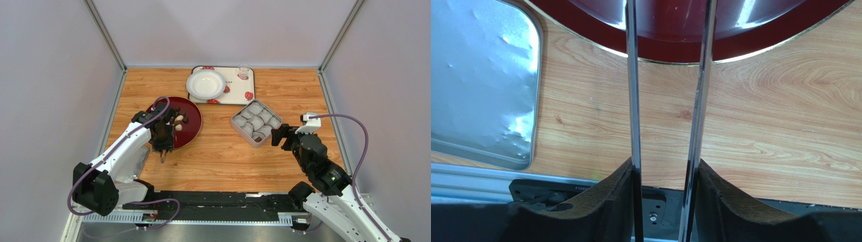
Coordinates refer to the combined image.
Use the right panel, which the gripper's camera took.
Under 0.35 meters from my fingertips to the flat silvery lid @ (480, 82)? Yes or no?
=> Yes.
